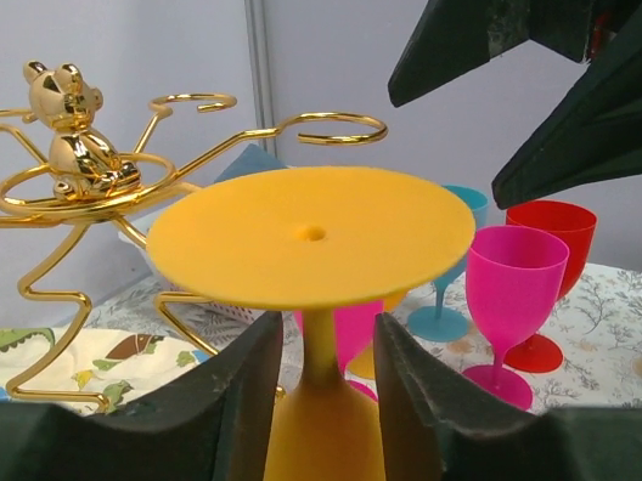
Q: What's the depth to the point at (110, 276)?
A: Approximately 70.6 centimetres.
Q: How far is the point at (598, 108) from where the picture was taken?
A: Close to 14.7 centimetres.
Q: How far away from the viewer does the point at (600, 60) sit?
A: 14.2 centimetres.
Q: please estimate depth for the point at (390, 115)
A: Approximately 83.8 centimetres.
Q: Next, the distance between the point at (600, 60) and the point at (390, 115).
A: Straight line: 71.6 centimetres.
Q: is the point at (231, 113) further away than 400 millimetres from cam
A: Yes
